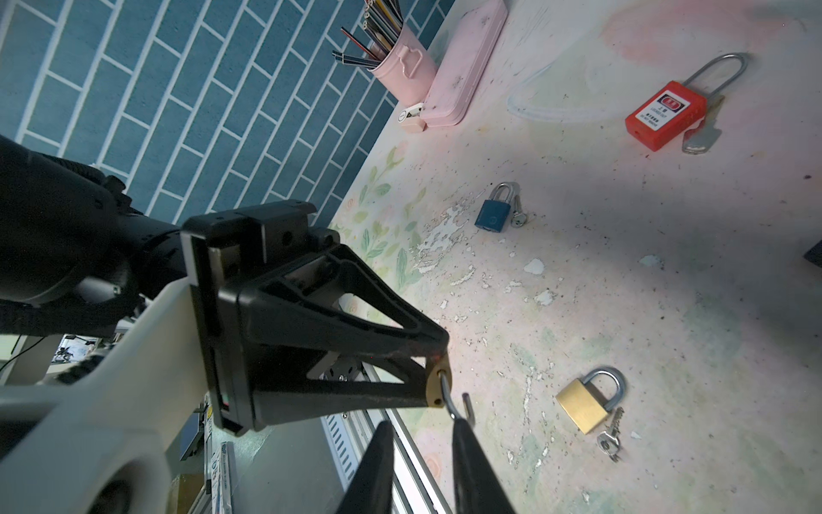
In a mirrored, selfie-style preview of this shot, which way from the small blue padlock seen at (x=495, y=209) is the red padlock seen at (x=674, y=108): right or left?
left
If this image were projected onto a see-through screen, is the red padlock seen at (x=674, y=108) on the left or right for viewers on the projector's side?
right
